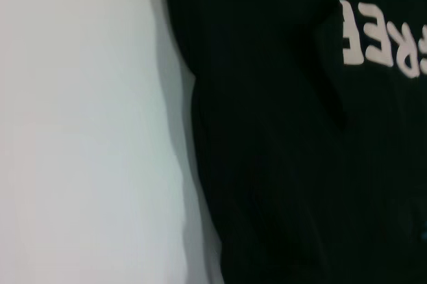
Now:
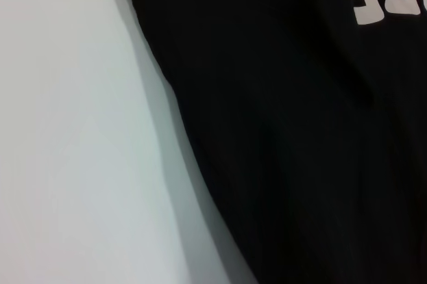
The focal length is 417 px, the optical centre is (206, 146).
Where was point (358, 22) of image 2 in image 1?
[344, 62]
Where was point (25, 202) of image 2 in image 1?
[49, 153]
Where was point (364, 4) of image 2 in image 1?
[349, 47]
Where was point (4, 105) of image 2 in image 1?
[43, 65]
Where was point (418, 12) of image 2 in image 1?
[391, 65]
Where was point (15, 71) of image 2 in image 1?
[57, 38]
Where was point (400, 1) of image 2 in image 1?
[378, 51]
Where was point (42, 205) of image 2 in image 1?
[63, 159]
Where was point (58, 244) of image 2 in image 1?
[72, 196]
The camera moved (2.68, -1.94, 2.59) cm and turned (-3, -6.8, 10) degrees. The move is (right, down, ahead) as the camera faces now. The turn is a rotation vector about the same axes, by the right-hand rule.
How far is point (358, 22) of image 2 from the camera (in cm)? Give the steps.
Same point in image 1: (344, 62)
Lens distortion: small
Without the rotation = (344, 62) rotated by (3, 6.8, -10) degrees = (383, 6)
Disparity in x = 383 - 358 = 25 px
Pixels from centre = 383 - 206 = 177 px
Depth = (focal length * move right - pixels from centre * move ahead) / disparity = (417 * 2.68 - 177 * 2.59) / 25 = (1117.56 - 458.43) / 25 = 659.13 / 25 = 26.4 cm
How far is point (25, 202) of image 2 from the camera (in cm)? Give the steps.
Same point in image 1: (49, 153)
Lens distortion: small
Without the rotation = (49, 153) rotated by (3, 6.8, -10) degrees = (105, 153)
Disparity in x = 105 - 25 = 80 px
Pixels from centre = 105 - 206 = -101 px
Depth = (focal length * move right - pixels from centre * move ahead) / disparity = (417 * 2.68 - (-101) * 2.59) / 80 = (1117.56 - (-261.59)) / 80 = 1379.15 / 80 = 17.2 cm
